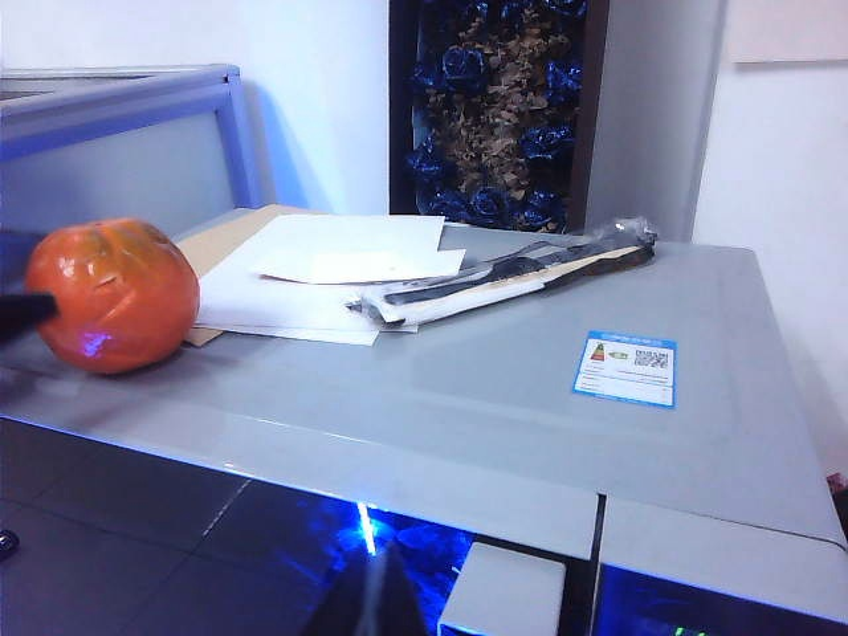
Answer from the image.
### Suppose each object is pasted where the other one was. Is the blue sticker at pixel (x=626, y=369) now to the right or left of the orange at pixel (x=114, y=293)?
Left.

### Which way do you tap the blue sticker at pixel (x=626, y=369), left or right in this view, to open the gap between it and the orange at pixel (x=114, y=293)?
Right.

